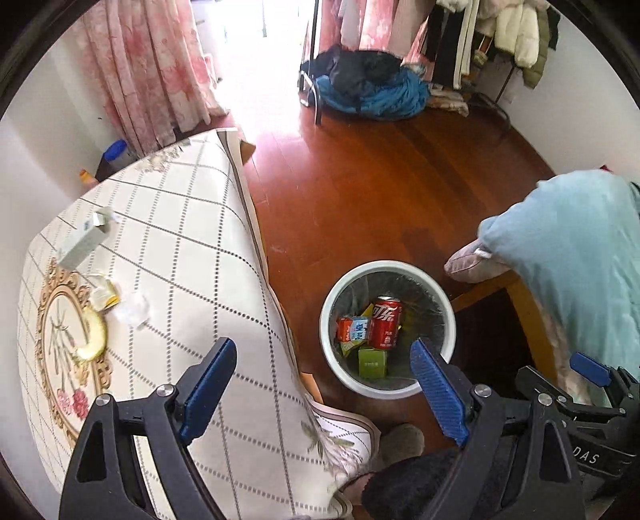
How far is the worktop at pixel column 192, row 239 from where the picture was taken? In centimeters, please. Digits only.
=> 26.3
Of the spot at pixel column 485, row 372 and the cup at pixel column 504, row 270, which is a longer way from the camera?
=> cup not found
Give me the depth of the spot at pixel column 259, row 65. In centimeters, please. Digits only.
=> 140.7
